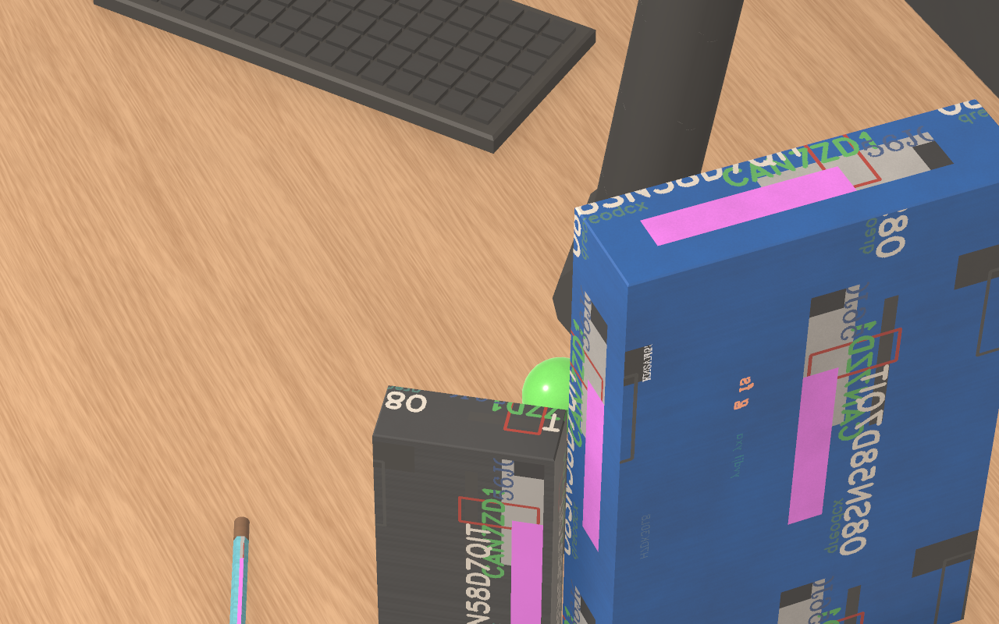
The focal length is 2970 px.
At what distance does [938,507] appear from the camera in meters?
1.474

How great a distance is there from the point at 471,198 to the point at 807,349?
18.61 inches

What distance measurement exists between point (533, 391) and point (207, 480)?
0.184m

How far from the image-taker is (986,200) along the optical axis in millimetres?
1339

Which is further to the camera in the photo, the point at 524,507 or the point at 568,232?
the point at 568,232

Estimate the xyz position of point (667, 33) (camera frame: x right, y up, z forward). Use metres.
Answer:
(0.076, 0.126, 1.343)

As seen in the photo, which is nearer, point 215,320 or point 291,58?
point 215,320

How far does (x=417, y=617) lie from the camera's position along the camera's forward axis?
1474mm

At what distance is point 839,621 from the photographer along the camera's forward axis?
1503 mm

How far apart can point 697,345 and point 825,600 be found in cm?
22.1

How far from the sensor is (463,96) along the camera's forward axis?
184.0cm

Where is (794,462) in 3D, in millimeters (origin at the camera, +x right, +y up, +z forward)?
(140, -71, 1406)

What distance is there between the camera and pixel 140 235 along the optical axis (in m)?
1.767

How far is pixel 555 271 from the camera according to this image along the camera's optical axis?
1745mm

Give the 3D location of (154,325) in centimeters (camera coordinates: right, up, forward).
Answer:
(-19.8, -0.8, 170.9)

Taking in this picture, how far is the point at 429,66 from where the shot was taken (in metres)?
1.861

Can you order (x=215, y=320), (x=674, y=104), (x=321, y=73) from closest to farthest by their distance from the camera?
1. (x=674, y=104)
2. (x=215, y=320)
3. (x=321, y=73)

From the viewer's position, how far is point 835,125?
1.847 metres

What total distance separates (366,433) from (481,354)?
9.0cm

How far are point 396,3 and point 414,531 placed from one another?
0.572 m

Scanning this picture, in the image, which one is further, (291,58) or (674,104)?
(291,58)

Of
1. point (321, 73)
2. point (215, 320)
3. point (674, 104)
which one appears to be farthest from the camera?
point (321, 73)

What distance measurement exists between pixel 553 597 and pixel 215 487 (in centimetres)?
24.4
